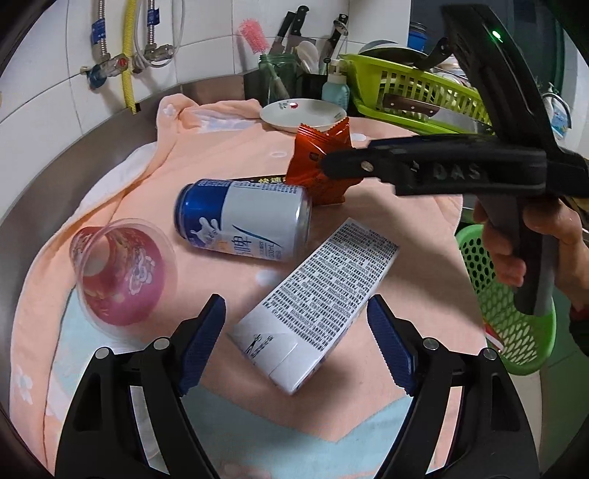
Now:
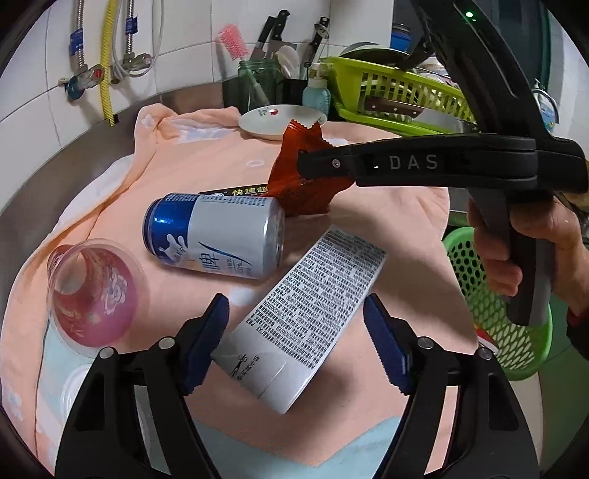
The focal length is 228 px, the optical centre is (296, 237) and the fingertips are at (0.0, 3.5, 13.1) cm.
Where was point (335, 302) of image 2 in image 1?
[347, 290]
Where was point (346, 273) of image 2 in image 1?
[359, 264]
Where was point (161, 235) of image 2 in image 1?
[193, 218]
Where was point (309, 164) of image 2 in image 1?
[338, 165]
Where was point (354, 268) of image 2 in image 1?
[367, 260]
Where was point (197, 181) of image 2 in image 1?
[220, 170]
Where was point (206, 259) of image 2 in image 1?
[238, 242]
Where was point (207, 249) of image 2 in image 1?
[240, 232]
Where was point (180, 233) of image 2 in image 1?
[214, 216]
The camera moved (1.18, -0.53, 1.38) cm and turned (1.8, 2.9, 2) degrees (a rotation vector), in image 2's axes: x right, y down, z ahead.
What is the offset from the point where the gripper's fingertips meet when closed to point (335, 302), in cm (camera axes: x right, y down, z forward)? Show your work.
Match in image 1: (347, 290)
Lens distortion: small
Without the rotation = (347, 290) rotated by (-1.8, -2.9, -2) degrees = (337, 295)
Shift in y = 295 - 302 = -7 px, too small to triangulate
Depth by eye ≈ 12.1 cm
Right of the camera ≈ 2.2 cm
Down from the camera ≈ 3.6 cm
From the fingertips = (right, down, depth) - fingertips = (2.2, 3.6, 12.1) - (0.0, 3.5, 13.1) = (2.2, 0.1, -1.0) cm
Between the fingers? maybe
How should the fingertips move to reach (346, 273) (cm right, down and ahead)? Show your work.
Match in image 1: (359, 264)
Lens distortion: too large to triangulate
Depth by eye ≈ 13.5 cm
Right of the camera = (x - centre x) × depth / focal length = (346 - 296) × 13.5 / 228 = 3.0 cm
Down from the camera = (y - centre y) × depth / focal length = (273 - 237) × 13.5 / 228 = 2.1 cm
From the fingertips = (right, down, depth) - fingertips = (3.0, 2.1, 13.5) - (0.0, 3.5, 13.1) = (3.0, -1.4, 0.4) cm
Between the fingers? maybe
